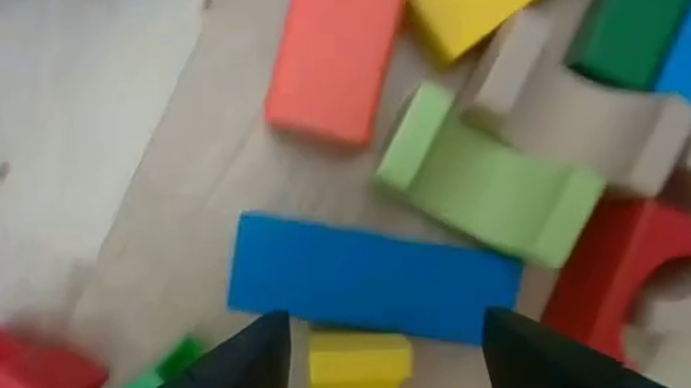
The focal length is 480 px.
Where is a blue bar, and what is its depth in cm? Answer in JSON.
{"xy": [353, 278], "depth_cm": 14.5}
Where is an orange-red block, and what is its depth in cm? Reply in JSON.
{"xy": [343, 18], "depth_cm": 12.6}
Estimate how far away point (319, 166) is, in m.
0.157
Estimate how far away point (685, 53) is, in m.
0.149
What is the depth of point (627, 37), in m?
0.148
